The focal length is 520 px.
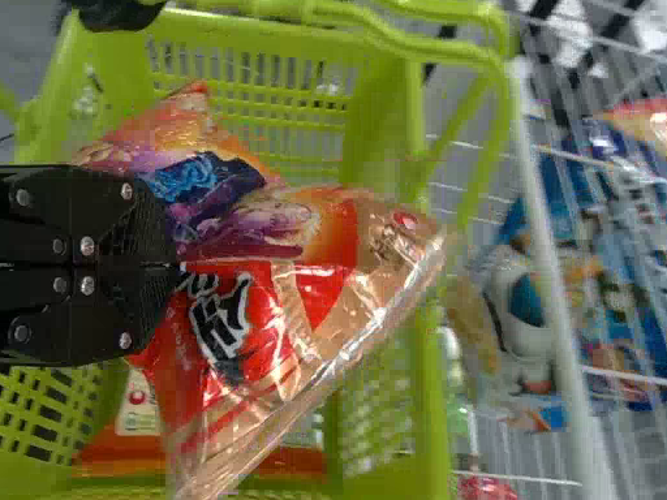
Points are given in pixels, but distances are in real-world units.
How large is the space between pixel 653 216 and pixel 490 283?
0.161 metres

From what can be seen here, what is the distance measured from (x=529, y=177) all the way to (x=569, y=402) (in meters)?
0.145

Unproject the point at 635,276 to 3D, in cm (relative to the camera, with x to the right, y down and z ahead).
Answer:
(24.5, 2.2, 40.7)

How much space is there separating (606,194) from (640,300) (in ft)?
0.338

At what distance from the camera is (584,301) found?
0.436m

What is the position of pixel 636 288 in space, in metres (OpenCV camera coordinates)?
(0.244, 0.031, 0.404)

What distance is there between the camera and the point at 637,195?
43.0cm

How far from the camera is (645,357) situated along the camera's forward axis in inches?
15.32

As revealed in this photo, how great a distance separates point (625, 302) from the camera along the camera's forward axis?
0.406m

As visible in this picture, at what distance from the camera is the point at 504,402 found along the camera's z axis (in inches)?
19.70

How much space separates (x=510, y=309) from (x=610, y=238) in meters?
0.113

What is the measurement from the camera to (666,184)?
1.380 ft

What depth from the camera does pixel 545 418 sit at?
488mm

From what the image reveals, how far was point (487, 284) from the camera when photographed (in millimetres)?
527

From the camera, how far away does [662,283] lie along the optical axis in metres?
0.393

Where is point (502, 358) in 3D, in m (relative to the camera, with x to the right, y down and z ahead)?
(0.165, 0.107, 0.495)
